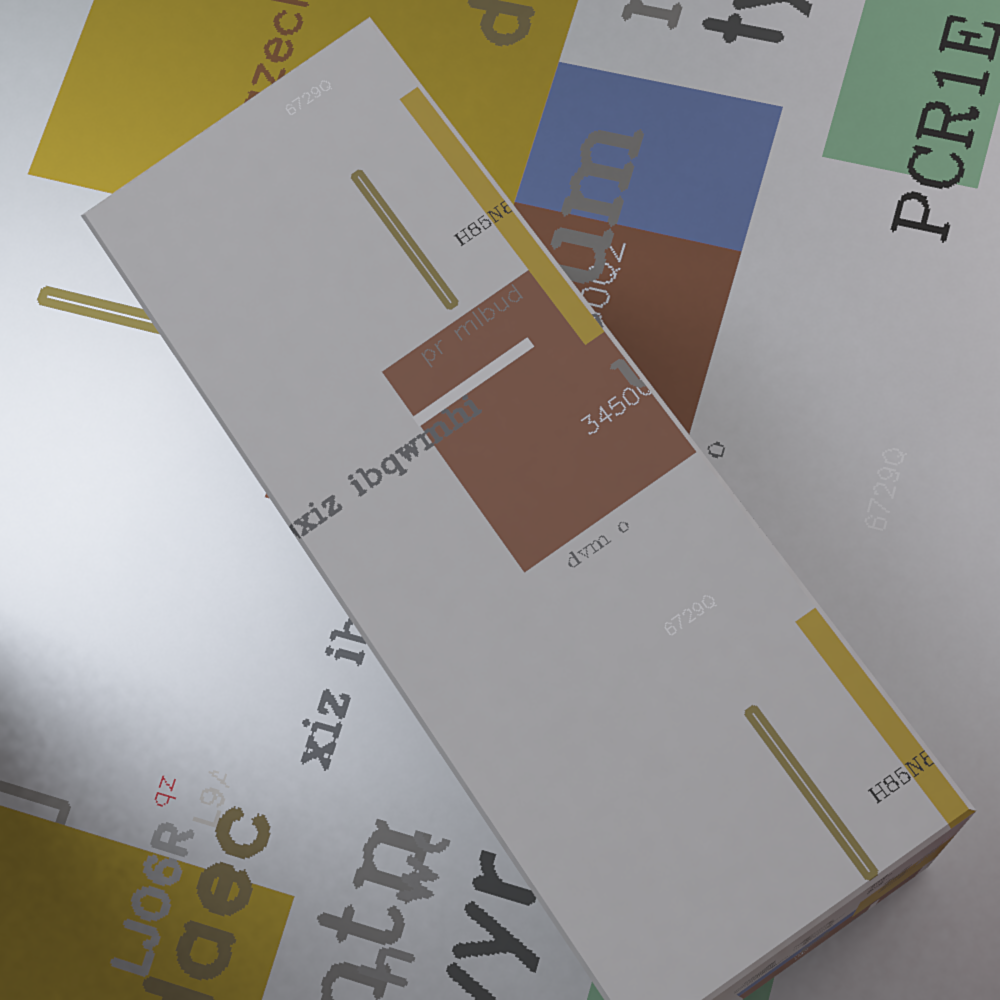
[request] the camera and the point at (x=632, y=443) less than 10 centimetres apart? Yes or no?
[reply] No
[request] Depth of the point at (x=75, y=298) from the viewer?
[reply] 43.6 centimetres
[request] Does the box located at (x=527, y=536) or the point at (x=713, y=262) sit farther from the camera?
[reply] The point at (x=713, y=262)
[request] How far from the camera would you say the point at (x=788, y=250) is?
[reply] 41.3 centimetres
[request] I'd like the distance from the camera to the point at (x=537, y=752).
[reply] 28.7 centimetres
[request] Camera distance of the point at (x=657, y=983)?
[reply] 27.5 centimetres
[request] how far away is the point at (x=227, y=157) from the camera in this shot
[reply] 32.2 centimetres
